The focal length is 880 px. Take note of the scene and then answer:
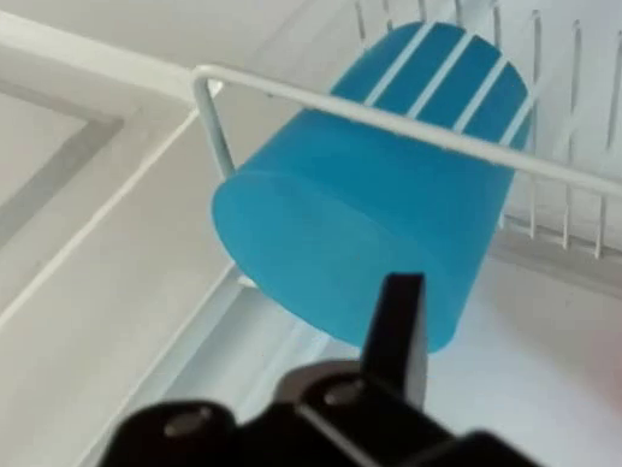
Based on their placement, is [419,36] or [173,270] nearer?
[419,36]

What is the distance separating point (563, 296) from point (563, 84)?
0.127 meters

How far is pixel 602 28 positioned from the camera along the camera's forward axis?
426mm

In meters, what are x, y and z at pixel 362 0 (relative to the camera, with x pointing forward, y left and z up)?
(0.462, -0.027, 0.122)

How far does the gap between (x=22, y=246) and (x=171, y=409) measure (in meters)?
0.301

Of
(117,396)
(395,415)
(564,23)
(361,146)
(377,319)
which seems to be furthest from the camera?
(564,23)

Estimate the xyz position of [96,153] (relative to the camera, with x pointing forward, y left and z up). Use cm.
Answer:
(42.7, 9.4, 3.7)

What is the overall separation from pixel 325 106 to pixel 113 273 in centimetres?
16.3

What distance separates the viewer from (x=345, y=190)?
0.743 ft

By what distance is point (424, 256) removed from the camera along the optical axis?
0.739ft

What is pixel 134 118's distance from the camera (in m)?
0.440

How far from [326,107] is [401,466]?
0.158 m

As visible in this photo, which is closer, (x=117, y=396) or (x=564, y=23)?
(x=117, y=396)

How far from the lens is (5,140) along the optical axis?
44.5 centimetres

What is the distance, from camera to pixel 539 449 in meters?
0.292

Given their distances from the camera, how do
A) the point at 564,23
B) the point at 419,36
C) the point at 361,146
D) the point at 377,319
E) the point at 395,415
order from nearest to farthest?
the point at 395,415 < the point at 377,319 < the point at 361,146 < the point at 419,36 < the point at 564,23

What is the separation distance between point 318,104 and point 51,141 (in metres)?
0.228

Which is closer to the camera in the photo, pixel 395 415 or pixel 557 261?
pixel 395 415

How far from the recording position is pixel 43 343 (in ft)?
1.187

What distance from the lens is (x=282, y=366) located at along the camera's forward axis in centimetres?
33.2

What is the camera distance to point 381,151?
0.774 feet

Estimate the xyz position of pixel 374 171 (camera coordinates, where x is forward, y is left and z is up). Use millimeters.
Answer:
(231, -17, 16)

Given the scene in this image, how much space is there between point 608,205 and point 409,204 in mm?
154
